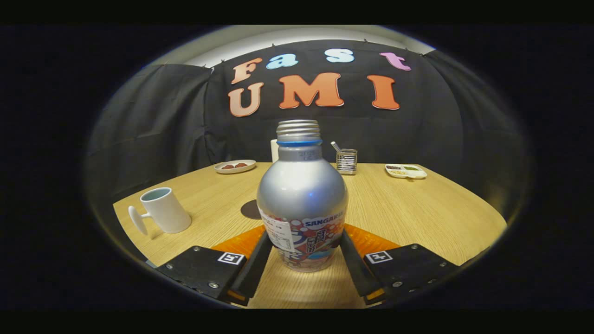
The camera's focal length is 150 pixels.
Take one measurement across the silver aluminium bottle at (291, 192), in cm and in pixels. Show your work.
True span ≈ 6.3 cm
Edges: (258, 187), (347, 202)
Apparent span = √((347 - 258)² + (202 - 187)²) = 90 px
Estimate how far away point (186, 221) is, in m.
0.228
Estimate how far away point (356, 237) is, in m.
0.111
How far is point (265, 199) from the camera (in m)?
0.097
